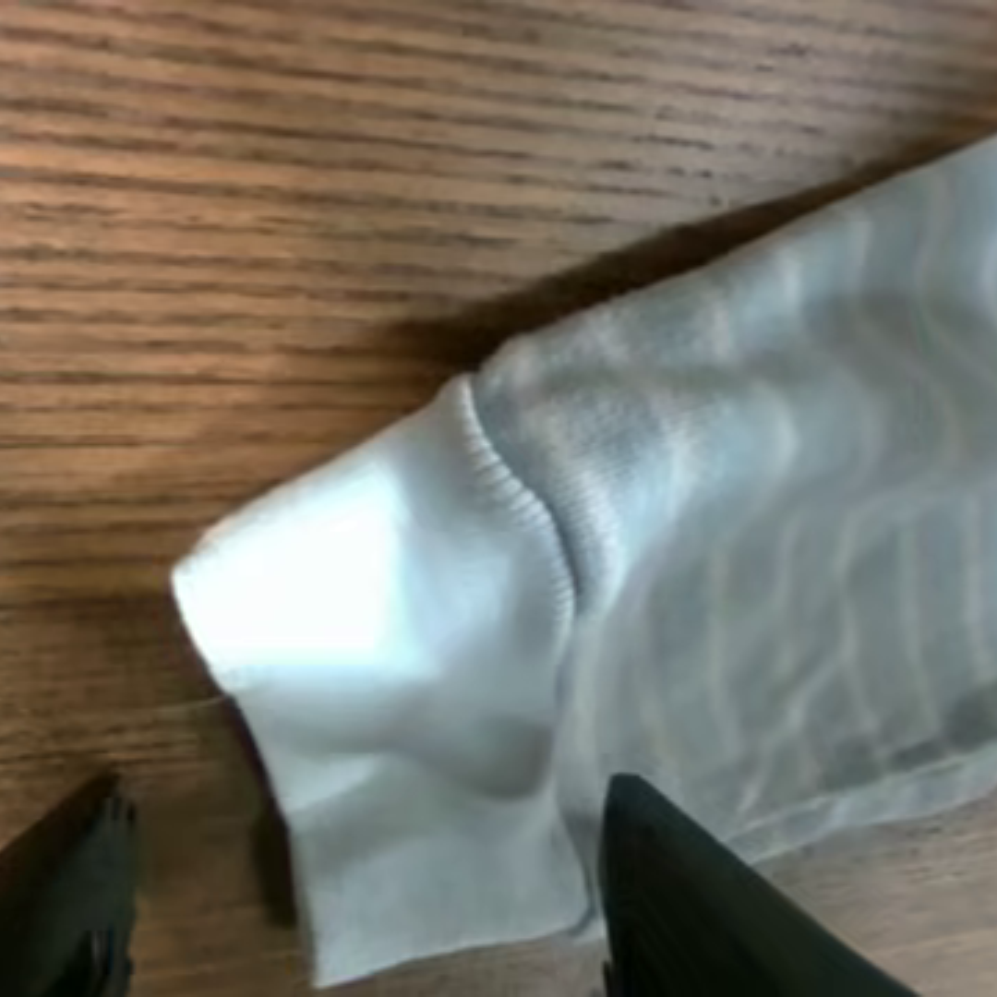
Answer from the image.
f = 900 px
hmm, the pale striped garment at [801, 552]... left of my hand or right?
A) left
B) right
-> B
Is the pale striped garment beyond where the jaws end up after a 4.4 cm advance along their pointing direction?
A) No
B) Yes
-> A
Give the up/down error between the gripper's forward axis and the pale striped garment, measured in the wrist camera view. Measure in centimeters.
-> Up: 1.8 cm.
